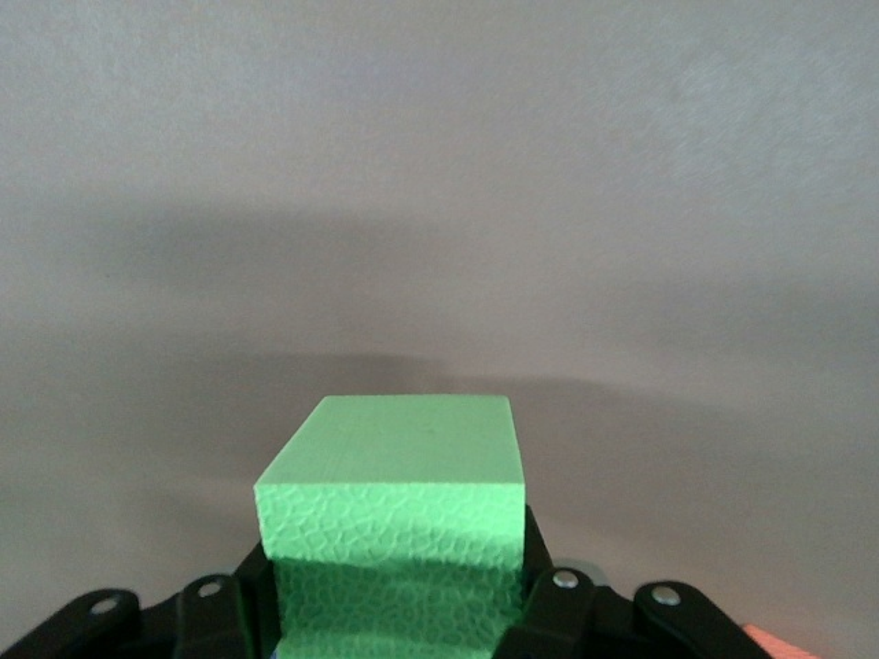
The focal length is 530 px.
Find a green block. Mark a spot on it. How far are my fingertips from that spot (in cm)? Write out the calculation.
Where the fingertips would meet: at (407, 525), depth ≈ 16.4 cm
Green block: at (392, 500), depth ≈ 12.0 cm
Forward = object depth - fingertip depth = 12.0 - 16.4 = -4.4 cm
Right of the fingertips ≈ -0.1 cm
Down from the fingertips ≈ -2.2 cm
Total distance = √(forward² + right² + down²) = √((-4.4)² + (-0.1)² + (-2.2)²) = 4.9 cm
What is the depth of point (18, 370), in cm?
26.2
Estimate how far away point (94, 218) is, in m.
0.235
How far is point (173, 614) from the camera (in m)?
0.109
